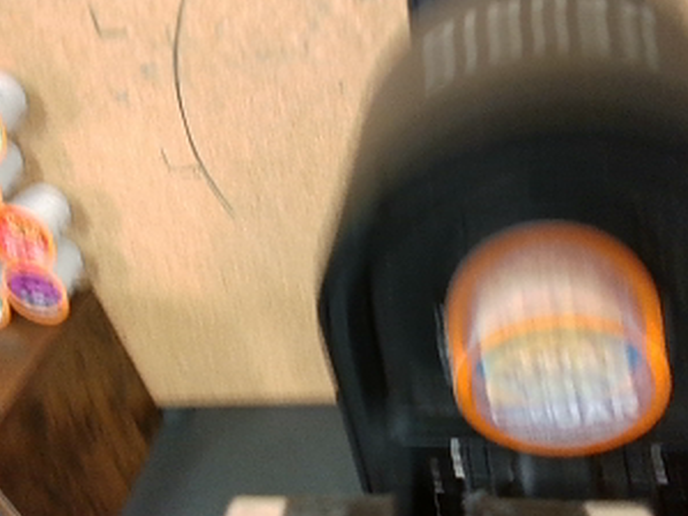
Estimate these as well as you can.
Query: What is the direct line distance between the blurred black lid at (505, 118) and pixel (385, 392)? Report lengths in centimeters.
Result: 9.0
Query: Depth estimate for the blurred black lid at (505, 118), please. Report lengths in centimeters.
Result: 15.5
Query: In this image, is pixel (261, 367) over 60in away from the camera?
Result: No
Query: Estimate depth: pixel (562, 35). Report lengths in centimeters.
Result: 16.1
